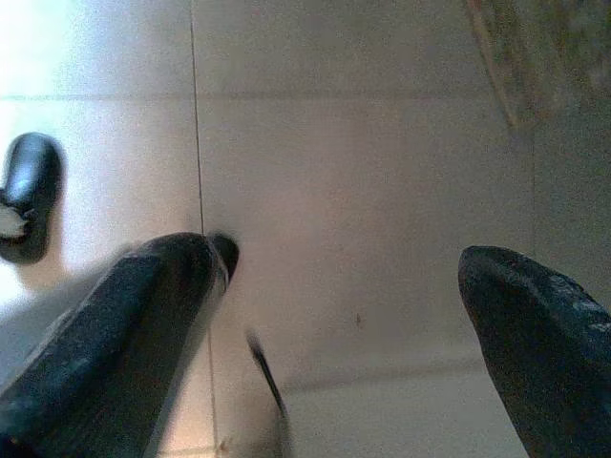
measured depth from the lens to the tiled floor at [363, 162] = 62.4 cm
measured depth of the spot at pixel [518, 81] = 64.0 cm
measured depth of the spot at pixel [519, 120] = 64.7 cm
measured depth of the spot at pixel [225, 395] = 63.2 cm
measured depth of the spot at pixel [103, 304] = 6.3 cm
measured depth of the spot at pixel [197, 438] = 63.8 cm
